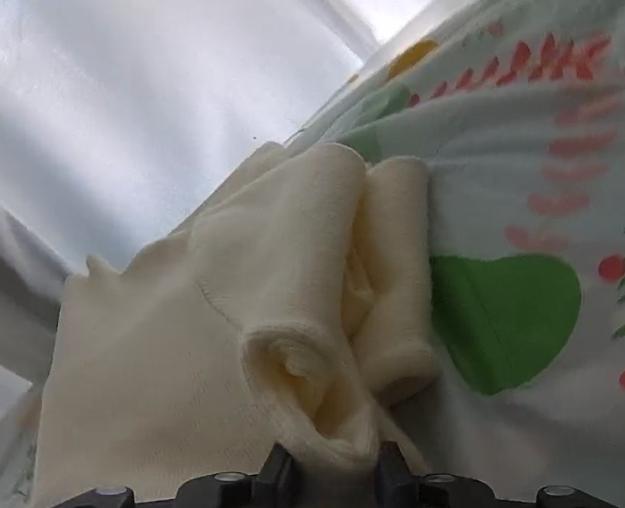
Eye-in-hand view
> Let me know the depth of the surface at (x=380, y=113). Reply in plain English.
Roughly 0.326 meters from the viewpoint.
> Quick check: how far is the surface at (x=14, y=333) from the surface at (x=215, y=76)? Reply in plain English.
It's about 0.322 meters.
> Report the point-to-point distance between the surface at (x=380, y=113) and the surface at (x=418, y=421). Reply in plain English.
Somewhere around 0.208 meters.
